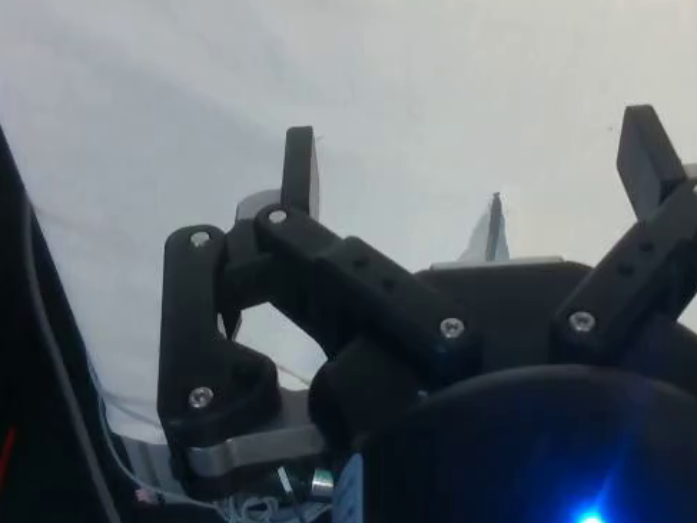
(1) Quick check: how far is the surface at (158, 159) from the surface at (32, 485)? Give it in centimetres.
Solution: 61.5 cm
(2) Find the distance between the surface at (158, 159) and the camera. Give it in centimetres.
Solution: 68.0 cm
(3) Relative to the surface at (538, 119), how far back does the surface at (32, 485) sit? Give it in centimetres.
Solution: 46.5 cm
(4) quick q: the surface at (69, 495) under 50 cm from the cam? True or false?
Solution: false
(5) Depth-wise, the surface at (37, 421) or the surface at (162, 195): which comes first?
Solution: the surface at (162, 195)
